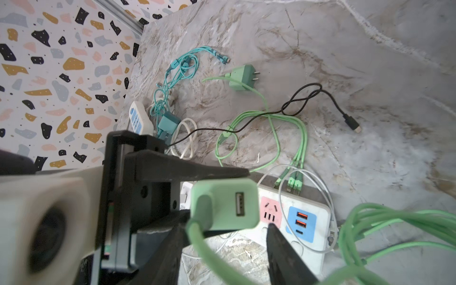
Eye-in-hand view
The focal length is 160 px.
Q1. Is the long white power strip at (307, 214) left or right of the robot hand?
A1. right

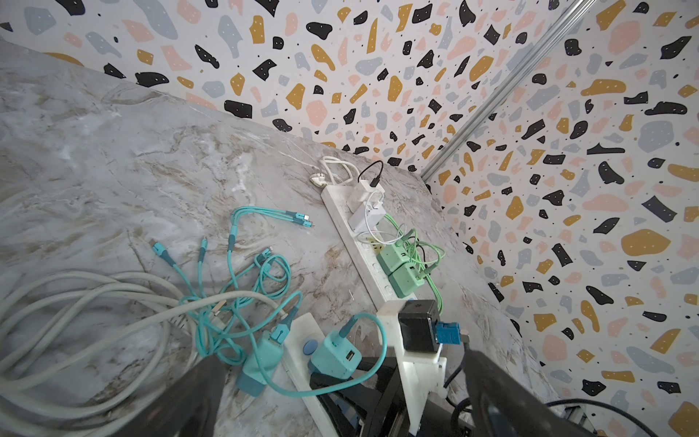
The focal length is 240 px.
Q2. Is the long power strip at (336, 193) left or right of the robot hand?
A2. left

